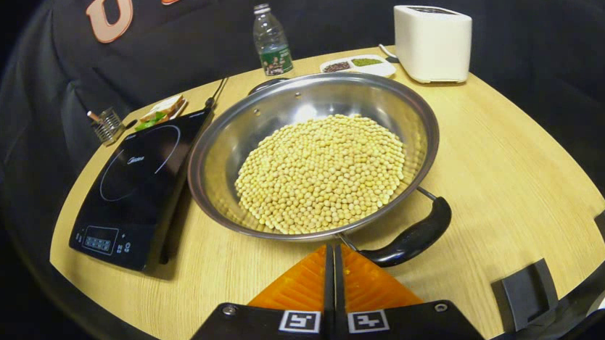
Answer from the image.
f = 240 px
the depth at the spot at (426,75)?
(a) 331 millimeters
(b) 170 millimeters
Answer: (a)
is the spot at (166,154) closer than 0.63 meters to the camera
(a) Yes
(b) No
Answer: (a)
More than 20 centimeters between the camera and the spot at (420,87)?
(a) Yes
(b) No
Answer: (a)
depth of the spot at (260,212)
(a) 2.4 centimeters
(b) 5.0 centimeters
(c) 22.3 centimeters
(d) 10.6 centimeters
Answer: (c)
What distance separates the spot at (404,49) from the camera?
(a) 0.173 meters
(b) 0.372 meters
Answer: (b)
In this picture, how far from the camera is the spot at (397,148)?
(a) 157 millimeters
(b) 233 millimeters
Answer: (b)
